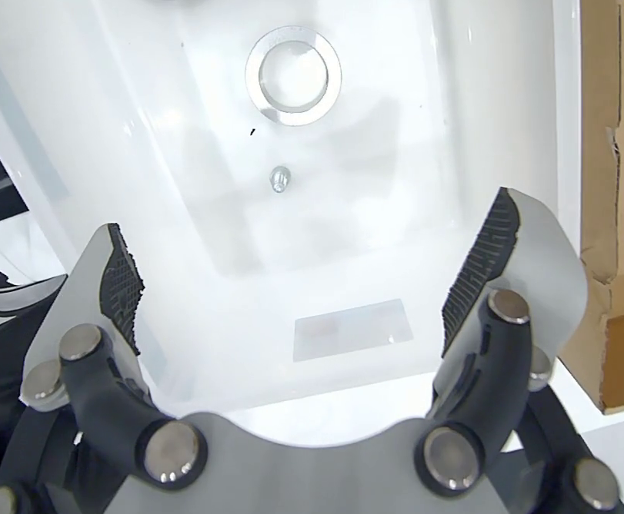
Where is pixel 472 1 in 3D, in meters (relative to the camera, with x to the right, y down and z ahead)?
(0.083, -0.133, 0.171)

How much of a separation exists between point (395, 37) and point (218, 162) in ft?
0.409

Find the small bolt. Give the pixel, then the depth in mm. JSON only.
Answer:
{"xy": [279, 180], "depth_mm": 218}

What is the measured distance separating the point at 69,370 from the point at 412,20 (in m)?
0.203

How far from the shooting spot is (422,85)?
0.635 ft

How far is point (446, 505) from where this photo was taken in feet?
0.190

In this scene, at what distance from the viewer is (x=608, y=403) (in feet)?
0.773

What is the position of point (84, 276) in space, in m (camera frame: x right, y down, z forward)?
(-0.059, 0.005, 0.097)

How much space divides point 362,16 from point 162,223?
0.175 metres

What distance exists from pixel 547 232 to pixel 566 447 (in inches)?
1.86

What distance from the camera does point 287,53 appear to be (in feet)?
0.603

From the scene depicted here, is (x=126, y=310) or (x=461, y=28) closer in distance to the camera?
(x=126, y=310)

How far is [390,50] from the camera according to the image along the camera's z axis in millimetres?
183

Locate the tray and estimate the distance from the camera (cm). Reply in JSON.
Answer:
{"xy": [496, 1], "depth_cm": 17.1}

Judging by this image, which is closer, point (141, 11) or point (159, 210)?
point (141, 11)

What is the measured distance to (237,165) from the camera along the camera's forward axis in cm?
21.9

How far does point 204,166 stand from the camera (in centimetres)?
22.0

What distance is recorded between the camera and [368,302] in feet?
0.904

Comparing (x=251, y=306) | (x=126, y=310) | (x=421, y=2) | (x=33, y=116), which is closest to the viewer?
(x=126, y=310)
